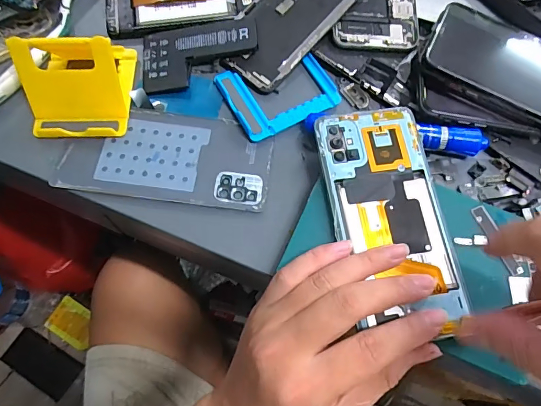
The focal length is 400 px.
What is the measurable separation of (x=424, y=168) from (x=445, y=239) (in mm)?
51

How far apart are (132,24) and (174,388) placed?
14.58 inches

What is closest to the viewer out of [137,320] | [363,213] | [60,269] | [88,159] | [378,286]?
[378,286]

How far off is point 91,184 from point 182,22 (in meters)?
0.16

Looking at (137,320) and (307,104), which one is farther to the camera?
(137,320)

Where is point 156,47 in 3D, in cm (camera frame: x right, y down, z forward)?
(-9.4, -12.8, 33.2)

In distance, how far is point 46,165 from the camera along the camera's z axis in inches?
11.64

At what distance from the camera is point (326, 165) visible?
280mm

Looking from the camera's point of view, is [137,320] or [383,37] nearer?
[383,37]

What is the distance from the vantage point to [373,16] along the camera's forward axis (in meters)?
0.34

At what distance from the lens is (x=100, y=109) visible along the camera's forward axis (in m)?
0.30

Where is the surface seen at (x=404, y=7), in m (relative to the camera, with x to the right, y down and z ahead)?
(0.116, -0.169, 0.347)

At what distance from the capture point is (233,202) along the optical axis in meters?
0.29

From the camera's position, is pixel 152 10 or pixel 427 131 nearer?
pixel 427 131

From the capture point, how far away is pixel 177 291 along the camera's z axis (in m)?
0.50

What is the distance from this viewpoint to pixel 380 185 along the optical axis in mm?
275

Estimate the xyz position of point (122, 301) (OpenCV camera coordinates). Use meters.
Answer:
(-0.170, 0.113, 0.463)

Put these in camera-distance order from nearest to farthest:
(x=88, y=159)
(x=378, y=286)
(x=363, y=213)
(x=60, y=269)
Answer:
(x=378, y=286)
(x=363, y=213)
(x=88, y=159)
(x=60, y=269)

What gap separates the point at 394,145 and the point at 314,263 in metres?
0.11

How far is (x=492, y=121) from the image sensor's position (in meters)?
0.31

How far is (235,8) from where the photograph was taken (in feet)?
1.13

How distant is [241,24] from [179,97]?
8.0 cm

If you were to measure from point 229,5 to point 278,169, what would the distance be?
15.6cm
